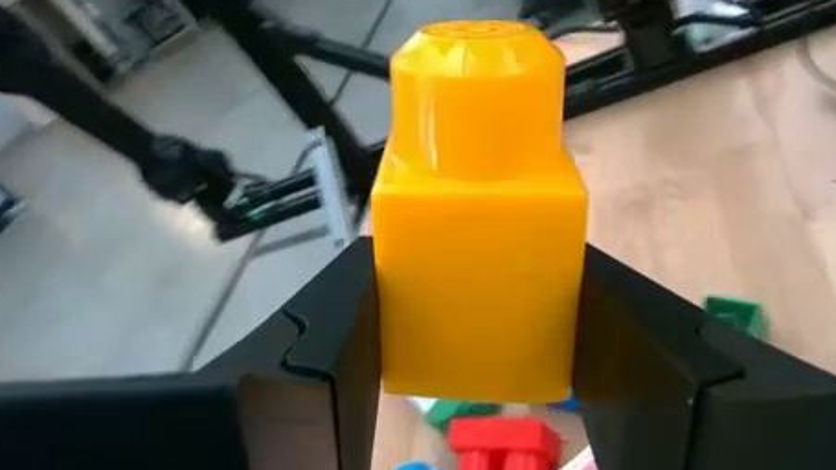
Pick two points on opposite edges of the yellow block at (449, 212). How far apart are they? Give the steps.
True size ≈ 3.1 cm
Endpoints: (372, 212), (587, 212)
Size in pixels = 587 - 372 = 215 px
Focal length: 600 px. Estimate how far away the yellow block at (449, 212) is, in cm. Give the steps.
Depth = focal length * true size / size in pixels = 600 * 3.1 / 215 = 8.7 cm
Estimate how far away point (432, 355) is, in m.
0.10
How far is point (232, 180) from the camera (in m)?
0.83
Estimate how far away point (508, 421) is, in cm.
35.9
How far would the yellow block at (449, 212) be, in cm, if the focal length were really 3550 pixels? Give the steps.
Depth = focal length * true size / size in pixels = 3550 * 3.1 / 215 = 51.2 cm
